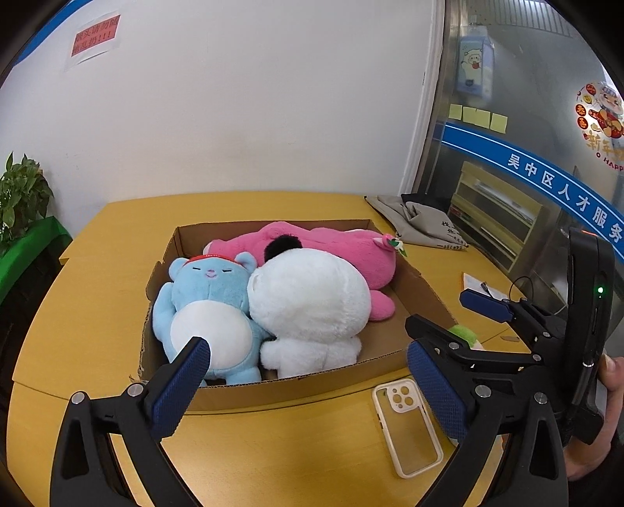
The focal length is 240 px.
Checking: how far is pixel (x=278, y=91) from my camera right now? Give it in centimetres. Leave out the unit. 66.0
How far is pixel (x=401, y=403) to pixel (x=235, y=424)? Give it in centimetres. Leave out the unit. 23.0
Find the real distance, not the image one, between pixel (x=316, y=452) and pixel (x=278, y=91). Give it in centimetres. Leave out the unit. 94.7
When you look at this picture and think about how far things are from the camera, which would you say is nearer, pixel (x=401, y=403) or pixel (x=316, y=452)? pixel (x=316, y=452)
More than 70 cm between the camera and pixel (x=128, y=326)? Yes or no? no
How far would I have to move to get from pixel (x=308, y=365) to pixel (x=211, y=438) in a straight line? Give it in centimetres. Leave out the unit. 15.5
